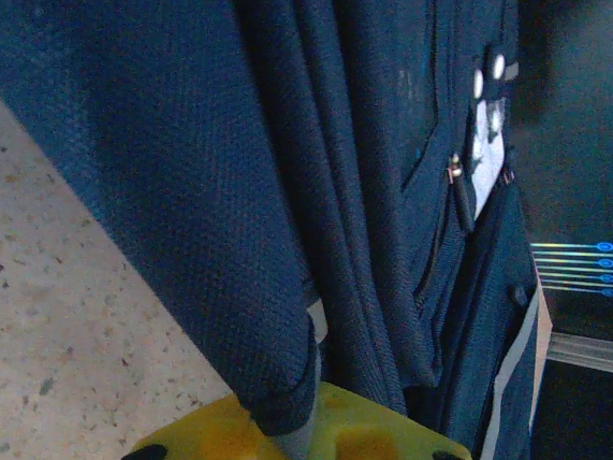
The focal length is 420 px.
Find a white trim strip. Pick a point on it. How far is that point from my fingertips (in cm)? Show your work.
Where the fingertips would meet: pixel (298, 404), depth ~ 9.3 cm
White trim strip: pixel (607, 356), depth ~ 70.1 cm
Forward = object depth - fingertip depth = 70.1 - 9.3 = 60.8 cm
Right of the fingertips ~ 53.2 cm
Down from the fingertips ~ 14.4 cm
Total distance = sqrt(forward**2 + right**2 + down**2) = sqrt(60.8**2 + 53.2**2 + 14.4**2) = 82.1 cm
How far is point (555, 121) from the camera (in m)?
0.424
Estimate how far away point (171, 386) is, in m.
0.170
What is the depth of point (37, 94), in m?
0.051
